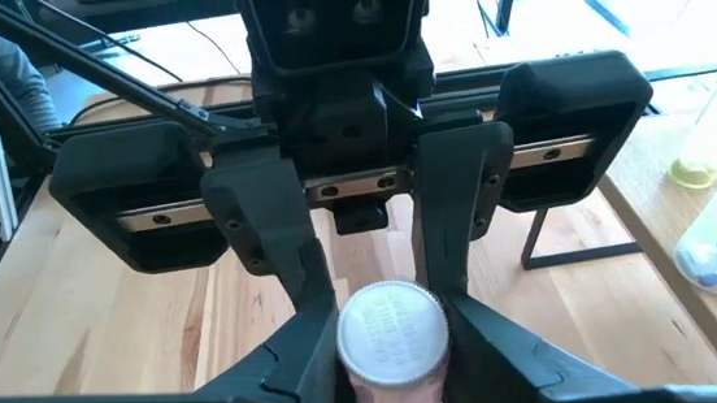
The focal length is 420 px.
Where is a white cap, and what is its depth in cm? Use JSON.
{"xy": [364, 345], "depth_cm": 9.3}
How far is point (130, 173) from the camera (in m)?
0.12
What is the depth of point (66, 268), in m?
0.42
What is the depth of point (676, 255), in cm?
20.2
